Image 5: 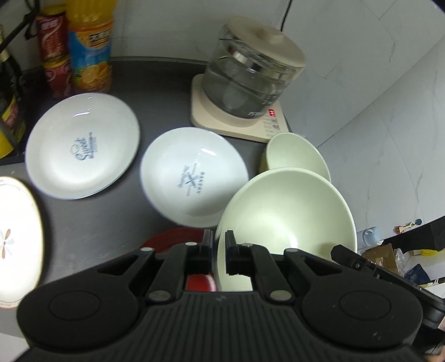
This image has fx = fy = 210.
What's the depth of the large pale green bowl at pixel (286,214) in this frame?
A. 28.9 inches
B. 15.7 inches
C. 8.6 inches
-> C.
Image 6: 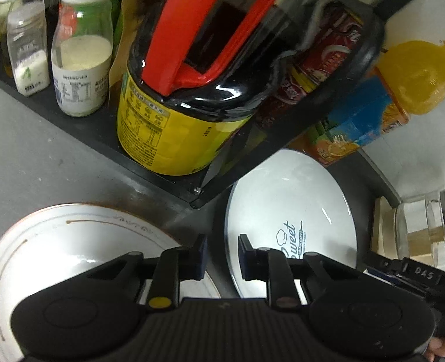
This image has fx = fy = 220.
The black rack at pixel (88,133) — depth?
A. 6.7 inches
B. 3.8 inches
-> A.
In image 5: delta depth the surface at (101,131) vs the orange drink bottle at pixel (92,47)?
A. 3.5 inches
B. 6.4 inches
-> A.
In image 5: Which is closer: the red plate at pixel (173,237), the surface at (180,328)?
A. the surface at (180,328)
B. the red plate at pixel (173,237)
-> A.
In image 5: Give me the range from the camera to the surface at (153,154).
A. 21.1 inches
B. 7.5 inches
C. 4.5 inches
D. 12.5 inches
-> D.
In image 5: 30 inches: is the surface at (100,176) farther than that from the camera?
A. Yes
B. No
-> B.
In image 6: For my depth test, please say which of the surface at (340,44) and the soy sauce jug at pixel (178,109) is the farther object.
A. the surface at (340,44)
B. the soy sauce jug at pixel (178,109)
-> A.
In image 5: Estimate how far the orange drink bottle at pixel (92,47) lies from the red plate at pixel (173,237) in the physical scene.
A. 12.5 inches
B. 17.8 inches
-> A.
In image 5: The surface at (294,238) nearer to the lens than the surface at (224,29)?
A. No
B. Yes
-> B.
